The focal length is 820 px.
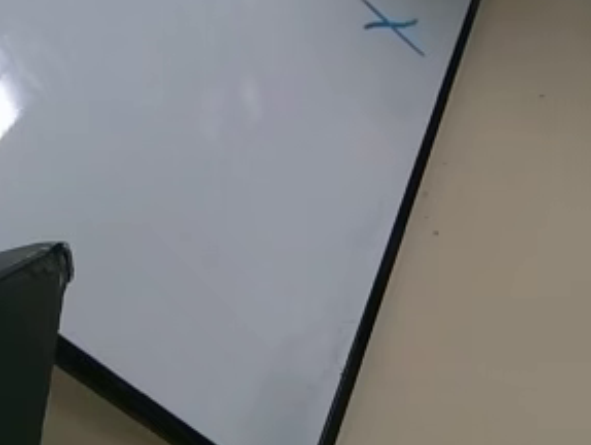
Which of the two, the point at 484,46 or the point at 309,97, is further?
the point at 484,46

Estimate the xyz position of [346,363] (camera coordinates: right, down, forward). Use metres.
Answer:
(0.014, 0.040, 0.229)

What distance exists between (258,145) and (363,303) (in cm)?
5.7

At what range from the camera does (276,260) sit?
0.230m

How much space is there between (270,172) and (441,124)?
0.094m

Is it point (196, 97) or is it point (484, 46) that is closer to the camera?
point (196, 97)

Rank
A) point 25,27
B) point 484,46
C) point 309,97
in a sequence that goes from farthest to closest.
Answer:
point 484,46, point 309,97, point 25,27

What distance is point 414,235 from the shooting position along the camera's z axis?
0.888 feet

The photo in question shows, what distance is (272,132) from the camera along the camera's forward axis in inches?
9.80

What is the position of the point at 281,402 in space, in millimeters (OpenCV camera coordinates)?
(-4, 47, 211)

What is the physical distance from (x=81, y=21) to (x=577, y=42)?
8.56 inches

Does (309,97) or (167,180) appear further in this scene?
(309,97)

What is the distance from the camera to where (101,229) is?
0.653ft

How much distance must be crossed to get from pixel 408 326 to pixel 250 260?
0.056m

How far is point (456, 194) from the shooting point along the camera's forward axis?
0.283 meters

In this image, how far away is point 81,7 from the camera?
223 mm

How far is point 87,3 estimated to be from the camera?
0.736 feet

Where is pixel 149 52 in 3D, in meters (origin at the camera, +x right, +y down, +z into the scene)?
(-0.042, -0.049, 0.231)

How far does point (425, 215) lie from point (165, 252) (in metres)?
0.104

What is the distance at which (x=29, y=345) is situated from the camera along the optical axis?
88mm

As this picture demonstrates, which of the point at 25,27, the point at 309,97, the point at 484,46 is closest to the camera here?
the point at 25,27

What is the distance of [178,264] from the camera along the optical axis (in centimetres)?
20.9
